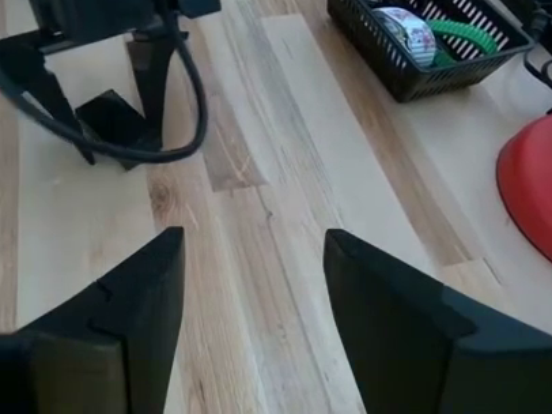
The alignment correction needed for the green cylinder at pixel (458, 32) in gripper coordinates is 19.1 centimeters right and 3.6 centimeters up.
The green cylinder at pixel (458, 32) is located 34.6 centimeters from the end effector's fingertips.
